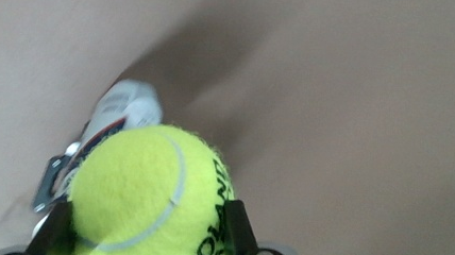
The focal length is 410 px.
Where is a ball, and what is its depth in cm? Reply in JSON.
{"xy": [145, 209], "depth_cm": 14.1}
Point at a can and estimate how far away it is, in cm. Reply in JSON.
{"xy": [118, 112], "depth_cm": 41.4}
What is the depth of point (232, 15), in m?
0.45
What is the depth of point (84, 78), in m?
0.49
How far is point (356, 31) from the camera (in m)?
0.44
